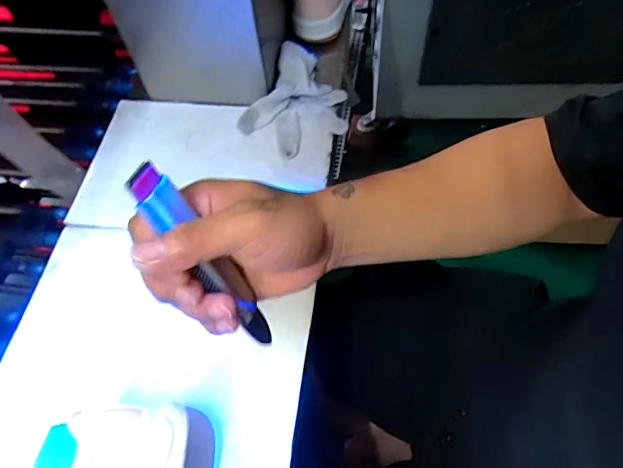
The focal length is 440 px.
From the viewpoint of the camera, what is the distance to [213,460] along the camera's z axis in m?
0.381

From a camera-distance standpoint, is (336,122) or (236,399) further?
(336,122)

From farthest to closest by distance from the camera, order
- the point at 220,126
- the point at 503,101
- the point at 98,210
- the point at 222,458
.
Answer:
the point at 503,101 > the point at 220,126 > the point at 98,210 > the point at 222,458

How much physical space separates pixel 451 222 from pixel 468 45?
1001 millimetres

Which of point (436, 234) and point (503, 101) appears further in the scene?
point (503, 101)

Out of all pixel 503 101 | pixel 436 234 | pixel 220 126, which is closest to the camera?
pixel 436 234

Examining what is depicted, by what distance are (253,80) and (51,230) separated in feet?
1.036

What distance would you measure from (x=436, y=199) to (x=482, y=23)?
3.187ft

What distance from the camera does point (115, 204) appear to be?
1.717 feet

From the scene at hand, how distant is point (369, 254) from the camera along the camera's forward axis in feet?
1.058

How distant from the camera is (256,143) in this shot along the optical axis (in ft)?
1.841

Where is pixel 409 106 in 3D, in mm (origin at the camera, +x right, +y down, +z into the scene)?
(308, -403, 1390)

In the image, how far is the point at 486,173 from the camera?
0.335 meters

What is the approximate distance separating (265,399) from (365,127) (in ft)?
3.811

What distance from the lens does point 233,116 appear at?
584 millimetres

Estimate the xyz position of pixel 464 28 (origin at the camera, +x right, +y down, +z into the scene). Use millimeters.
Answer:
(387, -518, 1112)

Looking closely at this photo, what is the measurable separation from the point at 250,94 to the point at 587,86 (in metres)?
1.118

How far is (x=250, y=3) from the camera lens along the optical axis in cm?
46.5

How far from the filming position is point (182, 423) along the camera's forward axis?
33.9 cm

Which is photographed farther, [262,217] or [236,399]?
[236,399]

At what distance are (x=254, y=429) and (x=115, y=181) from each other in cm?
33.0

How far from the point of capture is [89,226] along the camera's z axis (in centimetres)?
50.8

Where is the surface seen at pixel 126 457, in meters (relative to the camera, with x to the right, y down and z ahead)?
(-0.133, 0.160, 0.317)
